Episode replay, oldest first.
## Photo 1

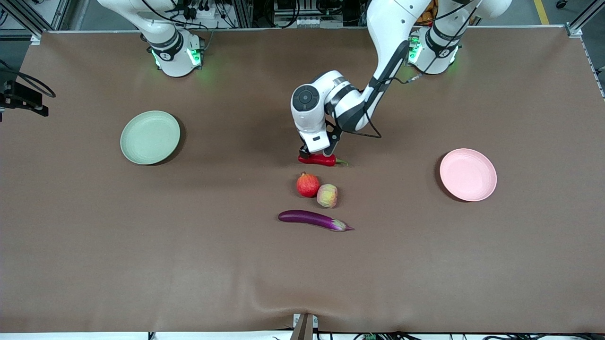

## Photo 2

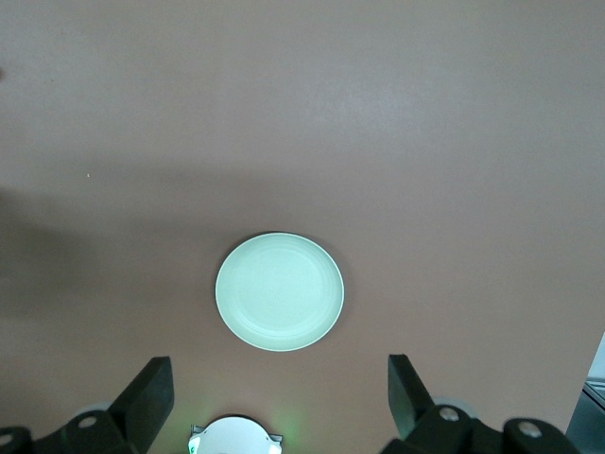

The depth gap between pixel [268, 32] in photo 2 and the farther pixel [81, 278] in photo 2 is 0.102 meters.
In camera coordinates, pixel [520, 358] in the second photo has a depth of 0.701 meters.
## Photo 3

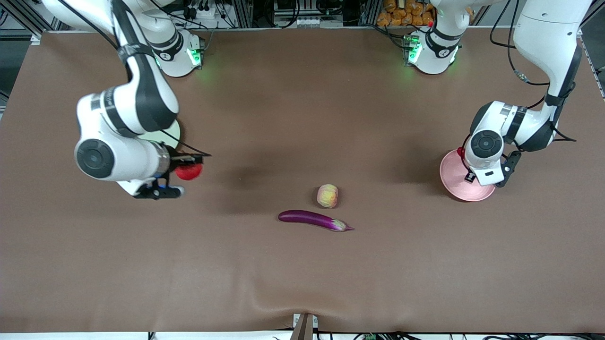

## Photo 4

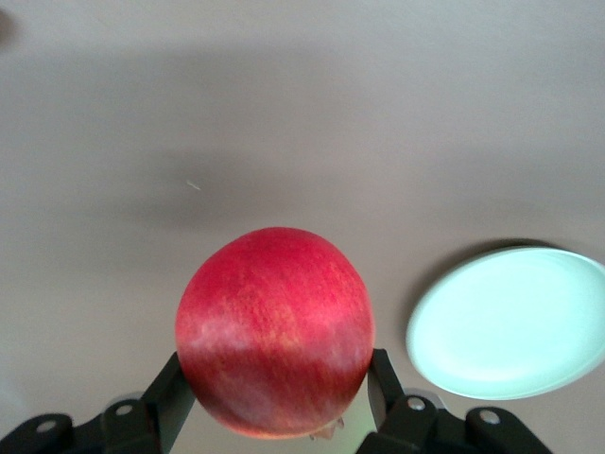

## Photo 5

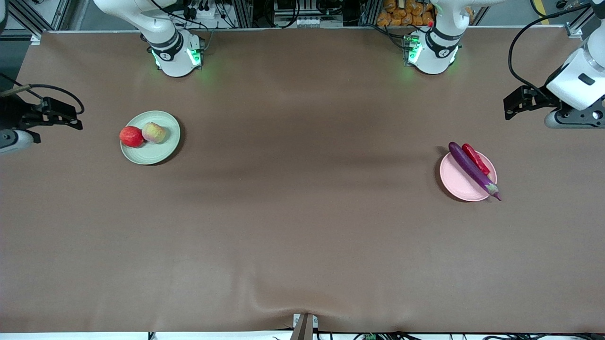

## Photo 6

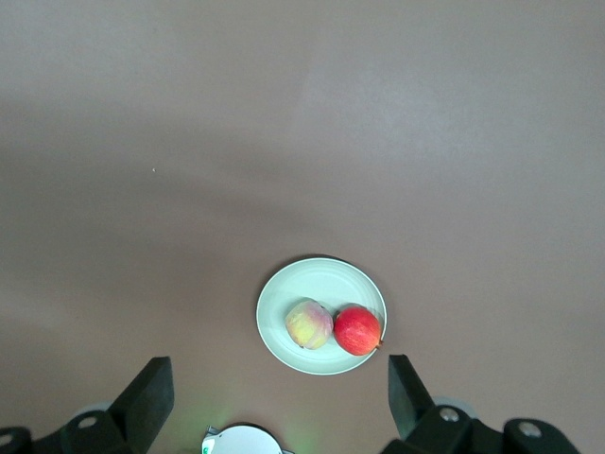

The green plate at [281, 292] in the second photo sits 0.654 meters from the camera.
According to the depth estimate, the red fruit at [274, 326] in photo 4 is 0.112 meters from the camera.
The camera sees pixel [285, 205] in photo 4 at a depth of 0.369 meters.
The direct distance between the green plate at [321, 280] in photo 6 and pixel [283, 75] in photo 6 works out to 0.338 meters.
